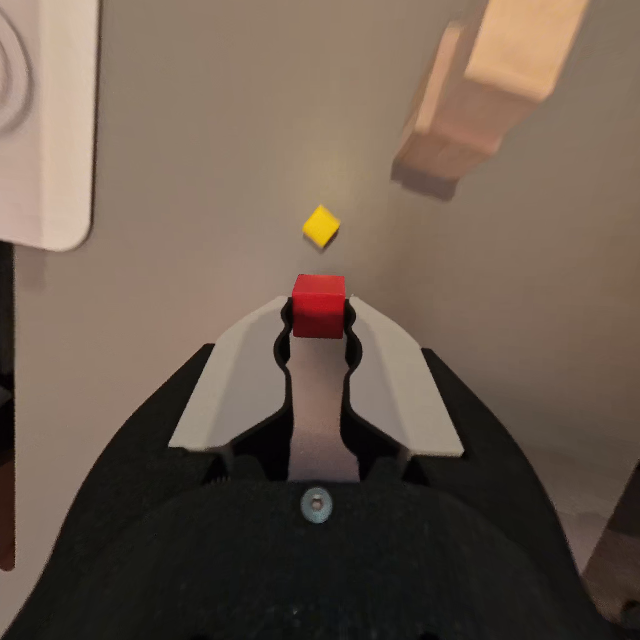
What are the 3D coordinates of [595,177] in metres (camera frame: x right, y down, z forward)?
(0.209, -0.108, 0.204)

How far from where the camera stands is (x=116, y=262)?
8.67 inches

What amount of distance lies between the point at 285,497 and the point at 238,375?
0.129 ft

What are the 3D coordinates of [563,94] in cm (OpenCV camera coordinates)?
(17.5, -16.2, 19.3)

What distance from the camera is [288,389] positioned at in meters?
0.08

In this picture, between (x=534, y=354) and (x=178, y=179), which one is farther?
(x=534, y=354)

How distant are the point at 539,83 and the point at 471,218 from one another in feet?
0.33

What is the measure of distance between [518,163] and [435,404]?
22.4 cm

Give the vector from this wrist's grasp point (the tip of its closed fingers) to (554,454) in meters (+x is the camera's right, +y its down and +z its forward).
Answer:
(0.221, 0.135, 0.108)

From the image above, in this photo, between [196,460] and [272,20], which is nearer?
[196,460]

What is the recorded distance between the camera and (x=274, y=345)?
93 mm

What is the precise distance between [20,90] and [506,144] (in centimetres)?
35.0

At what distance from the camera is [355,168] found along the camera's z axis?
0.671 ft

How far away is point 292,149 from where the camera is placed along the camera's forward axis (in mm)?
202

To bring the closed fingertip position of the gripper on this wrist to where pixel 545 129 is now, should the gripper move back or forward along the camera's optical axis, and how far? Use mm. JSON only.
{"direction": "forward", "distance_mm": 54}

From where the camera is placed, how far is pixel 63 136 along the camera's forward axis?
19.8 cm

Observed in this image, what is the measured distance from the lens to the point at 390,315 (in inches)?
8.96

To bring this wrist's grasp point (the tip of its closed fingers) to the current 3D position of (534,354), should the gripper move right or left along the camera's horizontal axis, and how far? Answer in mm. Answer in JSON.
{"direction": "right", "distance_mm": 187}

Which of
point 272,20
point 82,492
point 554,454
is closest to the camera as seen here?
point 82,492

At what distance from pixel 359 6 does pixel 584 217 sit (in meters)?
0.23

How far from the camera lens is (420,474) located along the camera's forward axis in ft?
0.20

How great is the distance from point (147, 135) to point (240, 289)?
131mm

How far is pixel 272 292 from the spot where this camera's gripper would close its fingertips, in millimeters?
91

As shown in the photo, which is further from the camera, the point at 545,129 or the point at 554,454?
the point at 554,454

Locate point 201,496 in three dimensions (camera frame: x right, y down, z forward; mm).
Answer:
(-22, 33, 50)

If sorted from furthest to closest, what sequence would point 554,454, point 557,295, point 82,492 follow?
point 554,454 > point 557,295 > point 82,492

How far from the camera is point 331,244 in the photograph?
0.22 m
